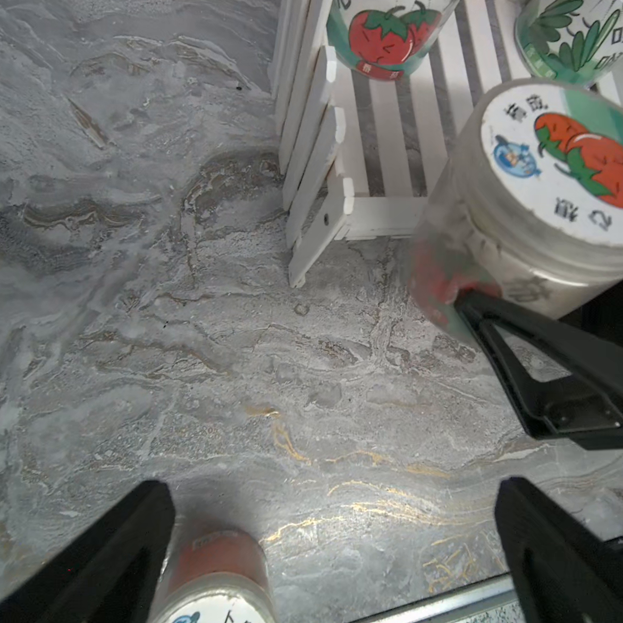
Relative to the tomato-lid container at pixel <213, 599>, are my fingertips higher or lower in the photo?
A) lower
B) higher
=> B
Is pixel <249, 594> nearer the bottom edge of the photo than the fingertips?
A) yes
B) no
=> A
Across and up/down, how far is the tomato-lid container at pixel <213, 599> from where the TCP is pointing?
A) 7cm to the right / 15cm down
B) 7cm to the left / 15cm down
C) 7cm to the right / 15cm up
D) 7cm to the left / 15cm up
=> B
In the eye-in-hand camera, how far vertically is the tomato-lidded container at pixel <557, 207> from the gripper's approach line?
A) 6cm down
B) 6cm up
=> B
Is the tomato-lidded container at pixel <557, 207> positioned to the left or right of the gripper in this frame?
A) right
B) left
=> A
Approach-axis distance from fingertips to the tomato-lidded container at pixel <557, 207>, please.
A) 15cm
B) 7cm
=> B
